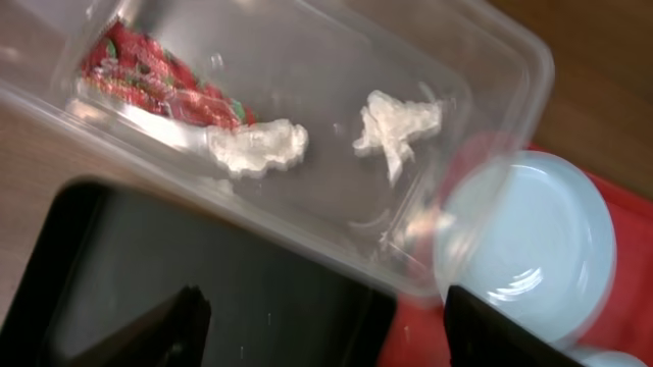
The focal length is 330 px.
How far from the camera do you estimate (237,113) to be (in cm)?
28.3

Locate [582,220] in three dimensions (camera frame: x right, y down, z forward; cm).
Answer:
(25.1, 3.6, 32.3)

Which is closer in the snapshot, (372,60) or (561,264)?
(372,60)

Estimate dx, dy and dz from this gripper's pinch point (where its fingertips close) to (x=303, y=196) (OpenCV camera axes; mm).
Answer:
(-20, -23, 198)

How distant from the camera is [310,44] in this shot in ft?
0.957

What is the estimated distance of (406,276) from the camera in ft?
0.999

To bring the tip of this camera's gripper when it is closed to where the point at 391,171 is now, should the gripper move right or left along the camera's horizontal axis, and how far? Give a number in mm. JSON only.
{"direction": "right", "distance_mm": 55}

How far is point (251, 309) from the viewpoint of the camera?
0.291 metres

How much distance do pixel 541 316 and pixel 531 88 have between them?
222 mm

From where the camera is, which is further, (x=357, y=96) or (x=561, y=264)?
(x=561, y=264)

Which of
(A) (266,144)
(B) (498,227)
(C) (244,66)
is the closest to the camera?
(A) (266,144)

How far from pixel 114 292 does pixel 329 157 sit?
0.214 meters

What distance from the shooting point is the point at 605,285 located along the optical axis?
1.030 ft

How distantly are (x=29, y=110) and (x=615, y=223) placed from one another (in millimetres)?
552

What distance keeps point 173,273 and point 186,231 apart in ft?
0.122

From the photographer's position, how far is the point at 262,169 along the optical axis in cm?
27.6

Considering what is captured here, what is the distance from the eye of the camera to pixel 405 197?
1.001 feet

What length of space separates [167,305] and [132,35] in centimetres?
27.6

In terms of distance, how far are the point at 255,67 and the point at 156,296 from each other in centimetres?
21.3

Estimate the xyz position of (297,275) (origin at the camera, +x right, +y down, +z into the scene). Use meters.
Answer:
(-0.026, 0.081, 0.295)

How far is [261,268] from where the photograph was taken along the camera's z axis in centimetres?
29.1

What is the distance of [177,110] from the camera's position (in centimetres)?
27.7

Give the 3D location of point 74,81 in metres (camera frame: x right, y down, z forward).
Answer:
(-0.205, -0.084, 0.266)

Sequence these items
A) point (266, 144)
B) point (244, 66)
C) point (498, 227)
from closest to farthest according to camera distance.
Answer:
point (266, 144) → point (244, 66) → point (498, 227)

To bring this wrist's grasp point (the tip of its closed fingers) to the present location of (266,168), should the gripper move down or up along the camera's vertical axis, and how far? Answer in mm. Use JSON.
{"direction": "up", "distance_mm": 47}

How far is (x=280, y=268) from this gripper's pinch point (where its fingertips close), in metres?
0.206

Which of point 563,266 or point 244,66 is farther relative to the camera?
point 563,266
